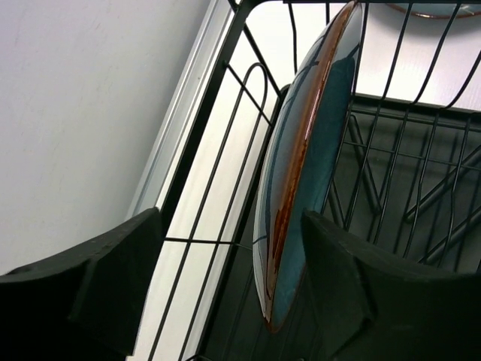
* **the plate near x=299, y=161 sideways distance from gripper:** right 2.8 cm
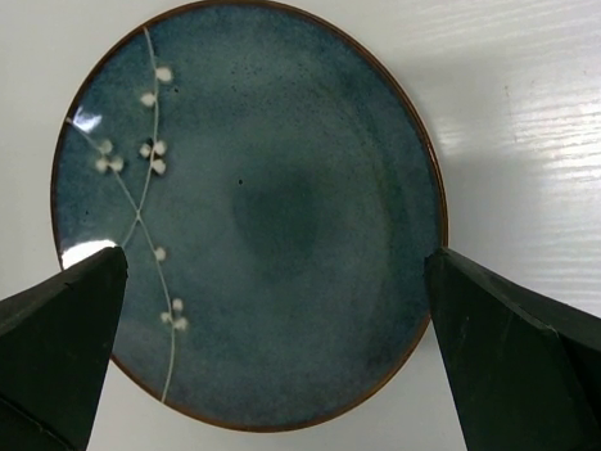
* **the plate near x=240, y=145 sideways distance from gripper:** left 1.8 cm
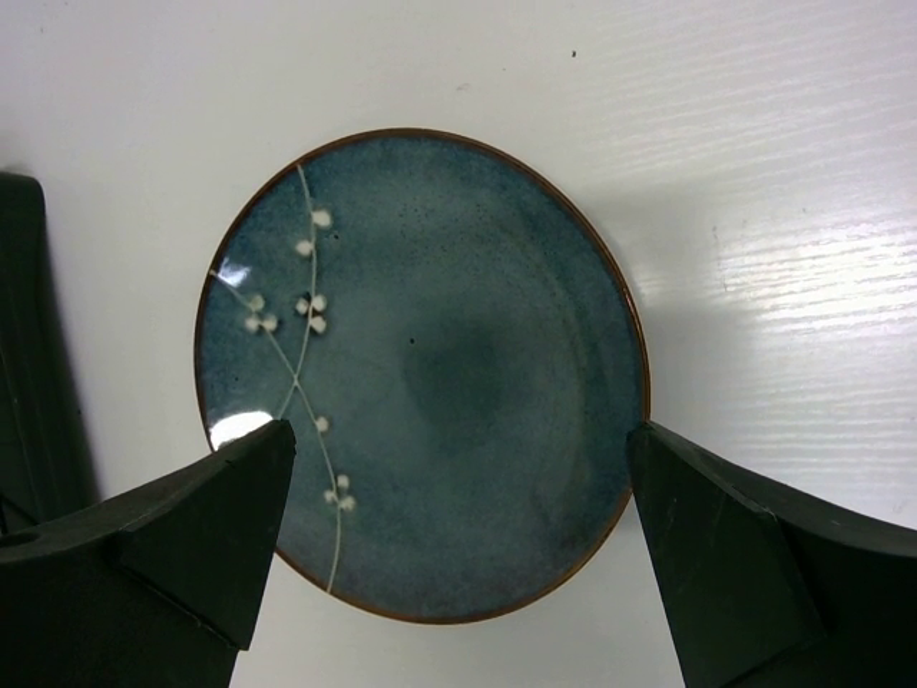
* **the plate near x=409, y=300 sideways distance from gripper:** left 2.3 cm
